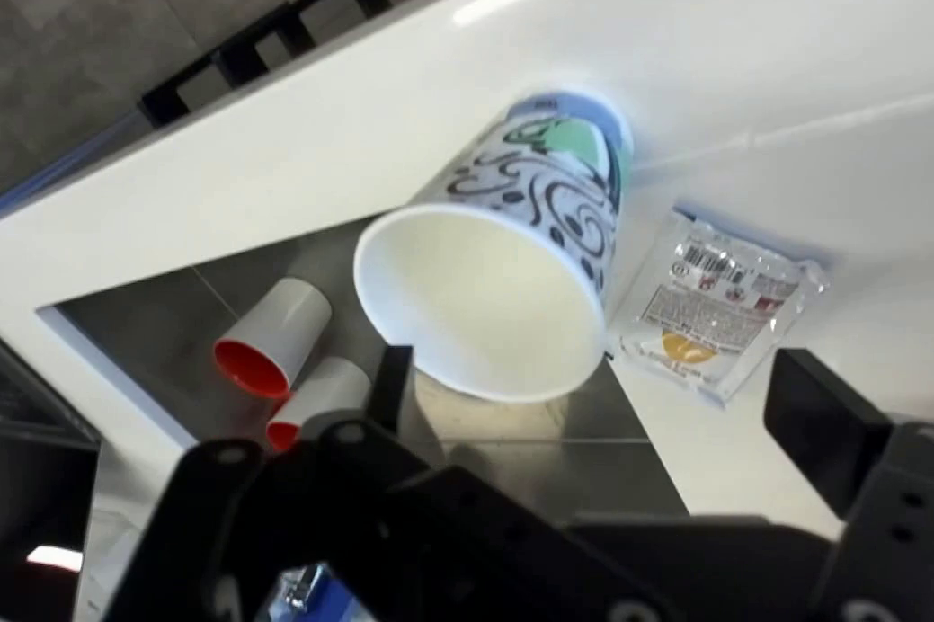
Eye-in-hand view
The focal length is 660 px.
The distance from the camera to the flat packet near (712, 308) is 309 mm.
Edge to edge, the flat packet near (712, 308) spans 71 mm.
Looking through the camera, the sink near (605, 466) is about 711 mm away.
